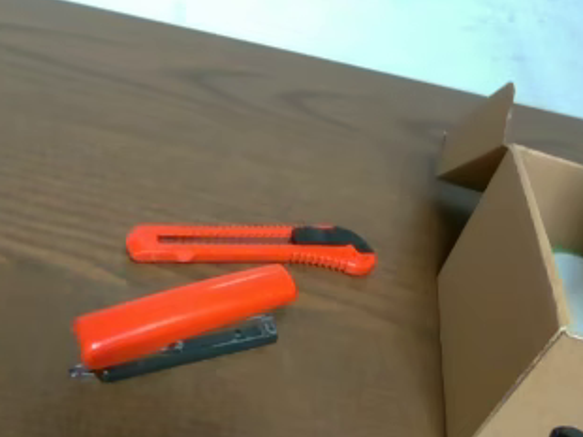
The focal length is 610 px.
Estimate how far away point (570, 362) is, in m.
0.22
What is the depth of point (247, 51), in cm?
57.4
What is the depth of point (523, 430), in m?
0.25
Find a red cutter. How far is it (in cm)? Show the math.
Pixel: (324, 247)
Endpoints: (129, 237), (374, 252)
Size in pixels = √((374 - 129)² + (252 - 237)²) = 245 px
Real size ≈ 14.6 cm
Distance = focal length · real size / size in pixels = 610 · 14.6 / 245 = 36.4 cm
